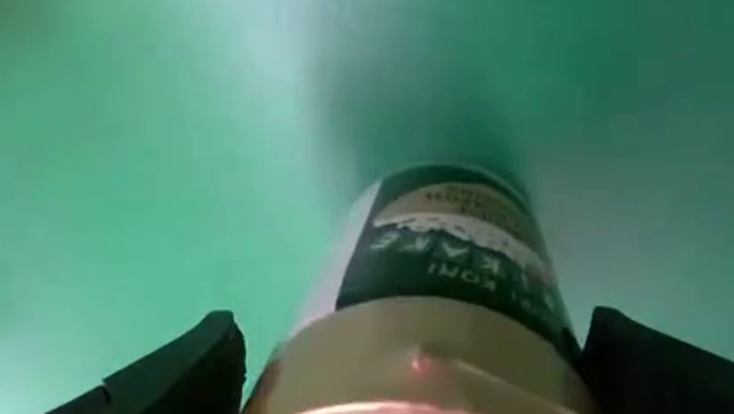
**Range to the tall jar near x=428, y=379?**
69 millimetres.

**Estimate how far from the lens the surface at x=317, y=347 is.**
79 millimetres.

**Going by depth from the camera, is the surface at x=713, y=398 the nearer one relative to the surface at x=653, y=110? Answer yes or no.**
Yes.

